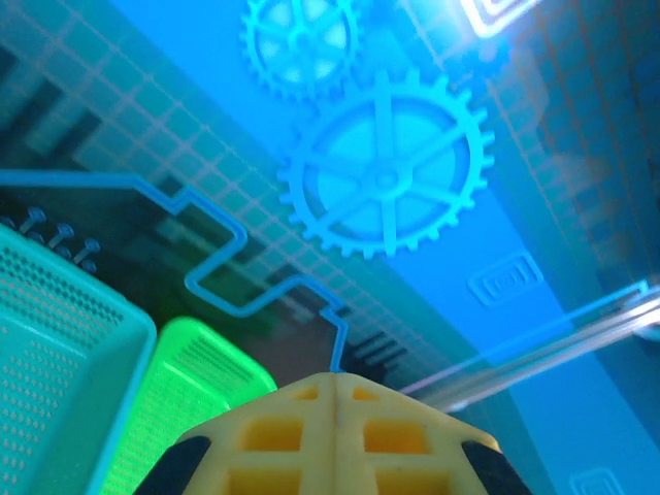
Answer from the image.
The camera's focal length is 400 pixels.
**Question:** camera to pixel (512,109) distance pls
**Answer:** About 19.2in.

**Question:** How far off is pixel (325,43) from whoever took this picture?
**Answer:** About 16.3in.

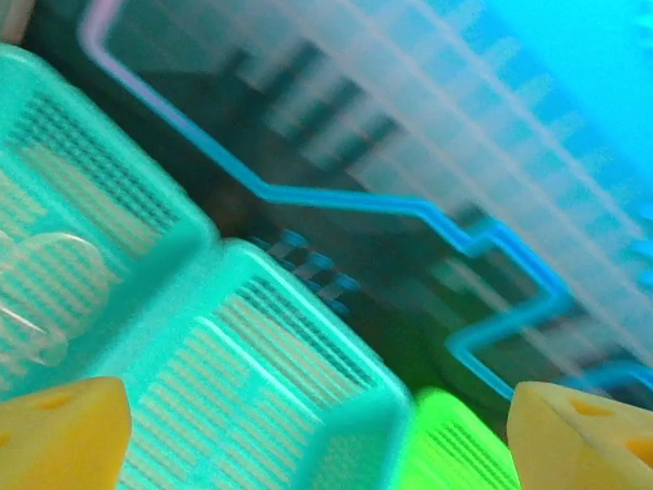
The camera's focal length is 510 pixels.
**Question:** camera to pixel (585,278) distance pls
**Answer:** About 18.1in.

**Question:** How far off is pixel (622,211) from whoever took this picture?
**Answer:** About 16.0in.

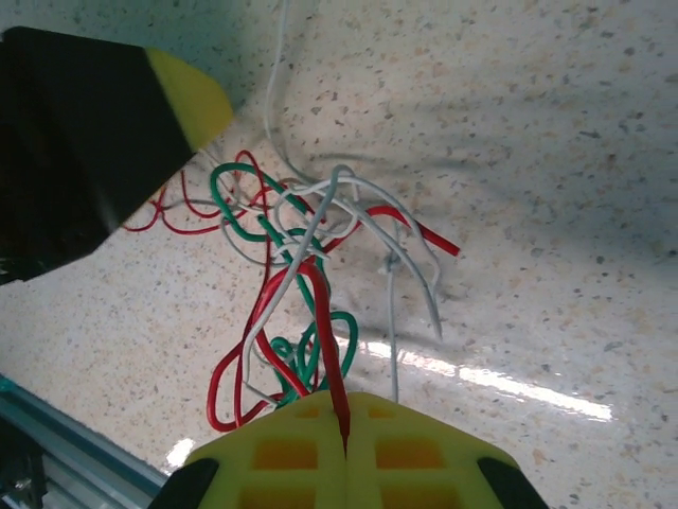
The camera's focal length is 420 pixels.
**Question:** camera to pixel (497,453) distance pls
**Answer:** About 2.5in.

**Question:** How far off is pixel (439,234) from whoever took this picture?
**Answer:** About 5.9in.

